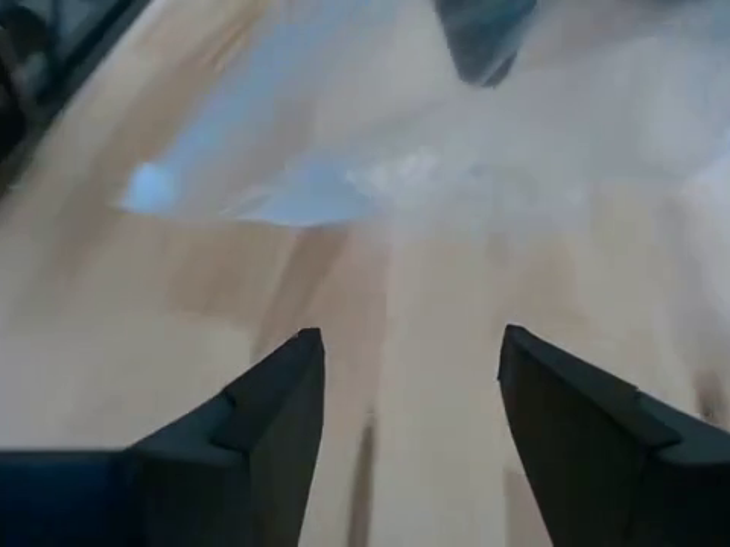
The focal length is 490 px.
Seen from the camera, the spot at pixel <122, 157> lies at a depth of 19 centimetres.
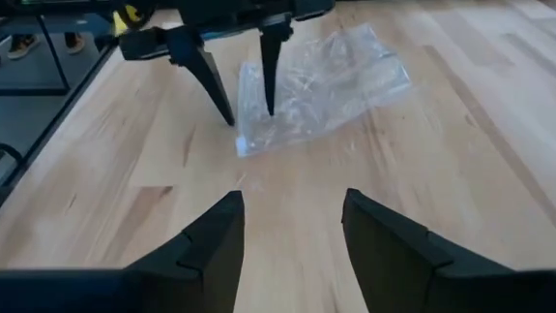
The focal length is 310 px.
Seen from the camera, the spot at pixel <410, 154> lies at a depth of 27 centimetres.
